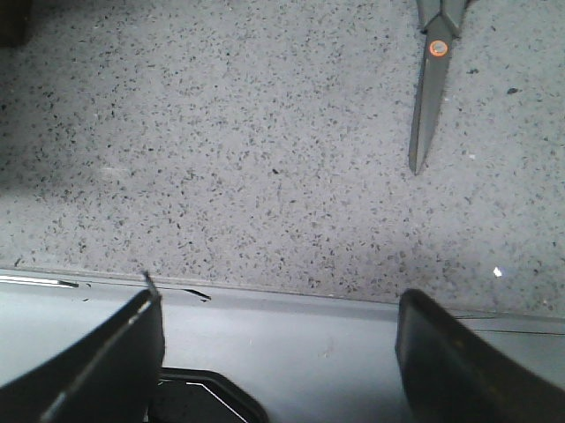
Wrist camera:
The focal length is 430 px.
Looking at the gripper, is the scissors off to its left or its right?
The answer is right.

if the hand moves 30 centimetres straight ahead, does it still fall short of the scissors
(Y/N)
N

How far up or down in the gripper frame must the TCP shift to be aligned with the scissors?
Looks like 8.5 centimetres up.

